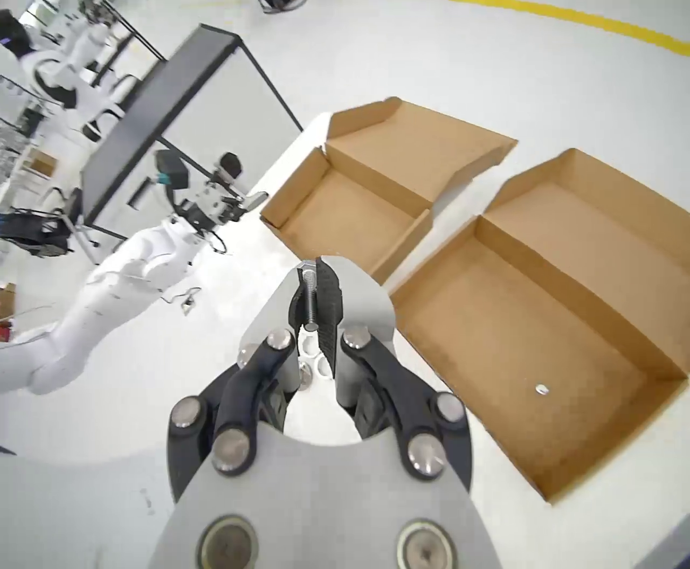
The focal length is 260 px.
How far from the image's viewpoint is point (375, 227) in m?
0.538

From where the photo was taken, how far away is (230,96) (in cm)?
76.1

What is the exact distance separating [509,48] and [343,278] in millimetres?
2032

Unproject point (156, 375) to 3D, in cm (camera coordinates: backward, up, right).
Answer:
(-161.3, -63.2, -111.7)

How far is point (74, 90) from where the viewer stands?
136.5 cm

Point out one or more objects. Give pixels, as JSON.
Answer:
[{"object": "small threaded bolt", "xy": [309, 302]}]

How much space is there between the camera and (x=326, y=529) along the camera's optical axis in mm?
46

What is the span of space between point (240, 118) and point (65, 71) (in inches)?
48.37

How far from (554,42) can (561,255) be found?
1.745 meters

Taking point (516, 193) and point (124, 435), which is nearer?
point (516, 193)

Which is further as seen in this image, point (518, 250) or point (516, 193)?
point (516, 193)

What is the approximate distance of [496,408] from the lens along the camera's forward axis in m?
0.360

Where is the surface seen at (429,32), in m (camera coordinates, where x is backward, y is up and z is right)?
(-1.607, 1.641, 0.657)

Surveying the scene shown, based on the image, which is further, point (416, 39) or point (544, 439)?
point (416, 39)

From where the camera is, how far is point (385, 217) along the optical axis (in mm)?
536

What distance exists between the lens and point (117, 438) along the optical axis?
1584 millimetres

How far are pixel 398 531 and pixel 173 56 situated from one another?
126.3cm

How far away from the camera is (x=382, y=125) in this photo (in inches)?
25.42
